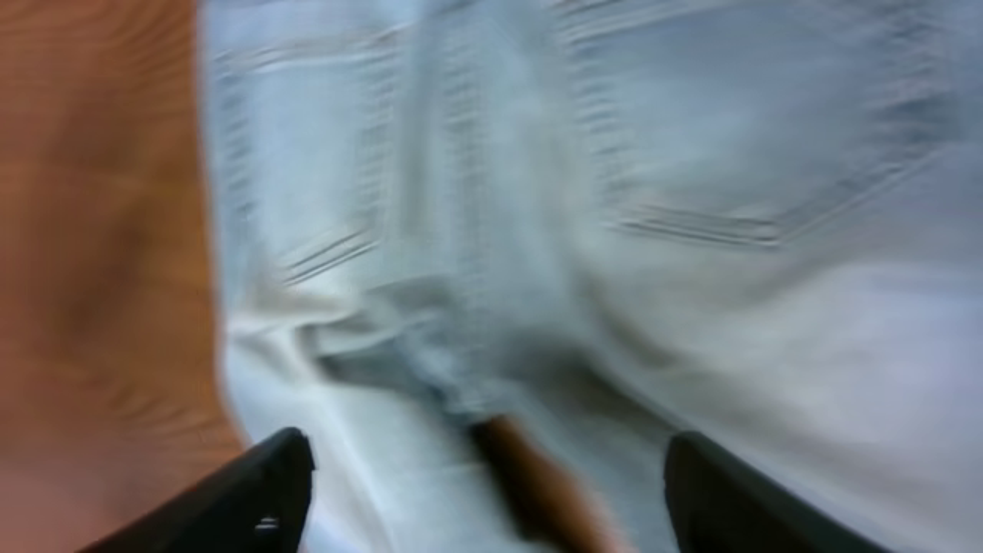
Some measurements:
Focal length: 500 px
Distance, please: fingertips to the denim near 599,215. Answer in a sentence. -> The gap is 16.4 cm.
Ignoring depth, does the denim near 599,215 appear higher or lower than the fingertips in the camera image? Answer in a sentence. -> In the camera image, the denim near 599,215 appears higher than the fingertips.
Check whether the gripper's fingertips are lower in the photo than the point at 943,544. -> No.
